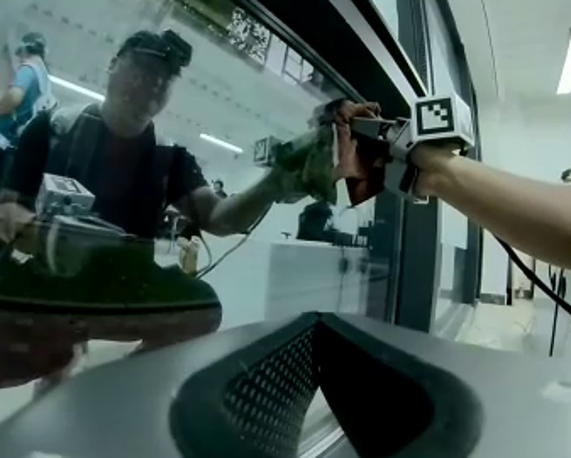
So how far away from us is the cloth at (349, 143) in this picture? -> 41.7 centimetres
how far the cloth at (349, 143) from the spot at pixel (177, 102) -> 28.2 centimetres
What is the depth value of the spot at pixel (177, 102)? -> 29.8 centimetres
Tell me the distance between the spot at pixel (185, 60) and the spot at pixel (507, 143). -> 356.9 centimetres
How much farther from the camera is the spot at pixel (507, 143) than the spot at pixel (185, 60)? -> 202.5 centimetres
What distance separates the spot at pixel (212, 29) from the camera? -> 29.9 centimetres
Let me know the depth of the spot at pixel (480, 102). -> 248.0 centimetres
